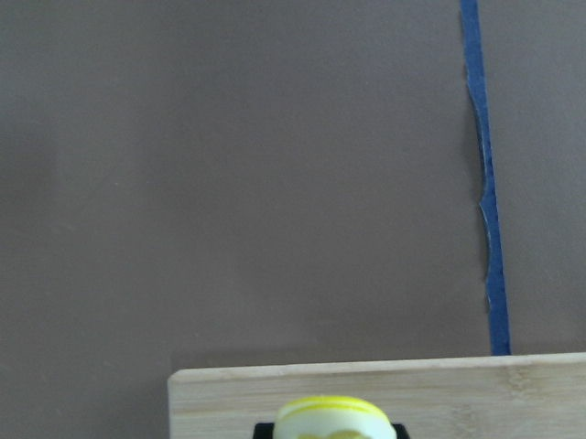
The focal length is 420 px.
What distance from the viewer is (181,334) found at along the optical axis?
0.25m

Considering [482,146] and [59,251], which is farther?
[59,251]

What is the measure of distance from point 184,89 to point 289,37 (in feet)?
0.24

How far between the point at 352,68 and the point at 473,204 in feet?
0.35

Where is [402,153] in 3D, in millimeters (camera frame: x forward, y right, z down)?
(247, 63, -38)

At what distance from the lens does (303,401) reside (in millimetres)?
141

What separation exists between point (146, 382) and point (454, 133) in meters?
0.23

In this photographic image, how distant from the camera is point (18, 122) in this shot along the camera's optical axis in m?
0.28

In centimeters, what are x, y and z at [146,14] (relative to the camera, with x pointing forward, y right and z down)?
(27.8, -9.7, -13.4)

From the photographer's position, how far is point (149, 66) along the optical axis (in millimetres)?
274

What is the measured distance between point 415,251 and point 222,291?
11.5cm

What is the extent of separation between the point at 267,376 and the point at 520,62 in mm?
227

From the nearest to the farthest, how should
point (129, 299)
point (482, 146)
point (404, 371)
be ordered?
point (404, 371)
point (482, 146)
point (129, 299)

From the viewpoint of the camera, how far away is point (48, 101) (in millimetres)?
281

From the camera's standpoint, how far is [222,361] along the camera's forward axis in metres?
0.25

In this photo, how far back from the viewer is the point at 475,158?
0.24 metres

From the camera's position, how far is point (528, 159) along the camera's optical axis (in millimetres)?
237

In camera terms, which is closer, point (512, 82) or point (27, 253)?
point (512, 82)

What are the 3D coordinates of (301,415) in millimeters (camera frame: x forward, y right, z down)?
(136, 2, 63)

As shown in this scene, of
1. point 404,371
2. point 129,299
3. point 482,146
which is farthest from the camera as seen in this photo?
point 129,299

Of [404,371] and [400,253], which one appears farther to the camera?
[400,253]

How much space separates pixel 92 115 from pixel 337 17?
16.9 cm

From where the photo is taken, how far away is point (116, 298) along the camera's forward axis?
0.26 metres
